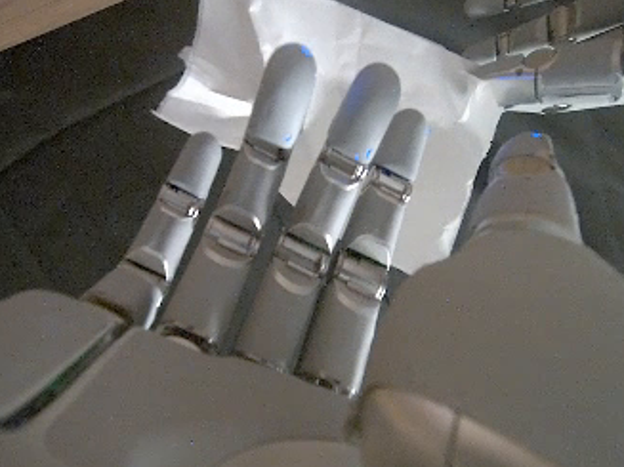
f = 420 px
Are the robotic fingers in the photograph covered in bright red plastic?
No, the robotic fingers are silver-grey.

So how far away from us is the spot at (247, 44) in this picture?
19.1 centimetres.

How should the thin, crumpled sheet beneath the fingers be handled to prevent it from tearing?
Grip it gently, without pulling sharply.

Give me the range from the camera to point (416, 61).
20.1 centimetres.

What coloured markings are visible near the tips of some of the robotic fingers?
Small blue marks are visible near the tips of some of the fingers.

